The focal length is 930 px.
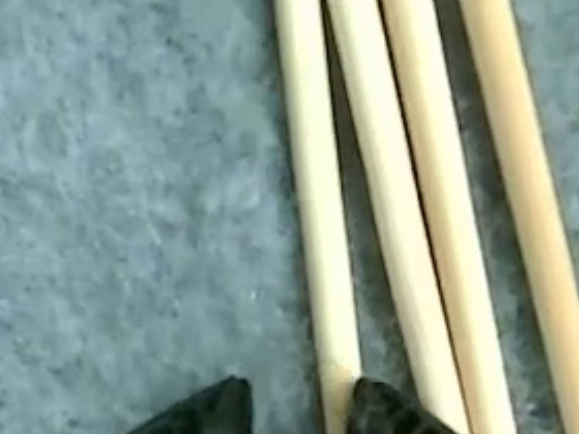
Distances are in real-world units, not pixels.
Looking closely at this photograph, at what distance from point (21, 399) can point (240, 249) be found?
0.04 meters

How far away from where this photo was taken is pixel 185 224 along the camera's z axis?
0.409 feet

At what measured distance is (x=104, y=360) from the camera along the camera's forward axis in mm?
128

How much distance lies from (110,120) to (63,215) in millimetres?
14

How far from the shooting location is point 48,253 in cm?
12.6

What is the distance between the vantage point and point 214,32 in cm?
12.1

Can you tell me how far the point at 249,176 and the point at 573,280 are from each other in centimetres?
4.5

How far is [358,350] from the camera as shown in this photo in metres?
0.13

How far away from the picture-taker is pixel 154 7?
12.0 centimetres

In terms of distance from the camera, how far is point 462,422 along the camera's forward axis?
0.408 ft

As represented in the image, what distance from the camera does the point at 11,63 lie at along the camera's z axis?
0.400 ft

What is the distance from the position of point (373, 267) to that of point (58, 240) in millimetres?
42

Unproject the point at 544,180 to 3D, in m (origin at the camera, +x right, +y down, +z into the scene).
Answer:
(0.033, -0.005, 0.119)

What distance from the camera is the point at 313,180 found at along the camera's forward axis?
0.12 metres

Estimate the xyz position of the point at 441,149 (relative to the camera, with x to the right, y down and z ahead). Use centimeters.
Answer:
(1.9, -0.9, 11.8)

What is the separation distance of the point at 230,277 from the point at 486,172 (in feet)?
0.12

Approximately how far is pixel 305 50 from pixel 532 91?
0.03 meters

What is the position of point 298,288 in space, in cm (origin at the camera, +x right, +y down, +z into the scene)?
(0.1, 1.0, 12.6)
